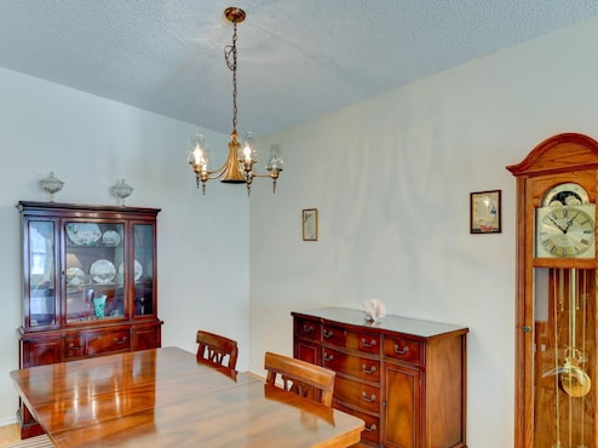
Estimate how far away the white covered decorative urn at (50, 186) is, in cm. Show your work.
Edge pixels: (42, 177), (58, 192)
Actual size ≈ 18.2 cm
Size in pixels = √((58 - 42)² + (192 - 177)²) = 22 px
Focal length ≈ 410 px
Distance from the camera = focal length × actual size / size in pixels = 410 × 18.2 / 22 = 339.2 cm
